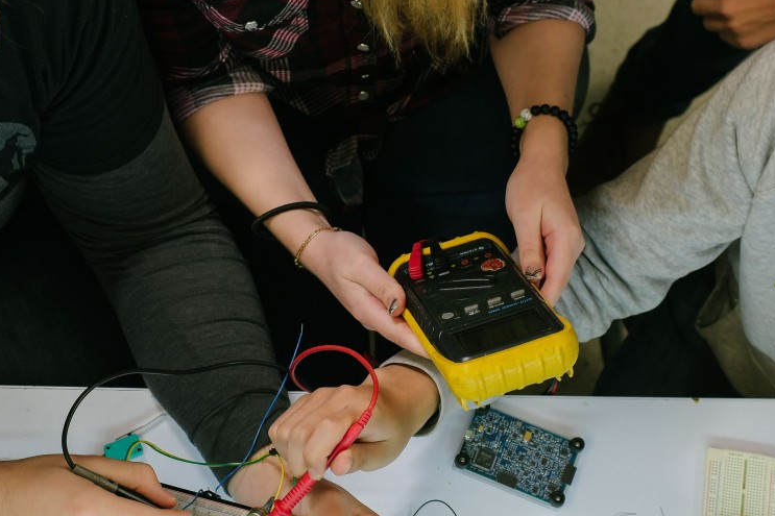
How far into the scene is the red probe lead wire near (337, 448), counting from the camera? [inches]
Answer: 36.6 in.
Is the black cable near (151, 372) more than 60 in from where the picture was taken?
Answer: No.
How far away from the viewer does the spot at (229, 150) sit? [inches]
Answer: 44.1 in.
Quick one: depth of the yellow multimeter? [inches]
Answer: 38.4 in.
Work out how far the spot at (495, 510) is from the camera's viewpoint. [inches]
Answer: 39.0 in.
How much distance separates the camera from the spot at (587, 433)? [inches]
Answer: 40.0 in.
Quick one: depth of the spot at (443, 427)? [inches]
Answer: 39.6 in.
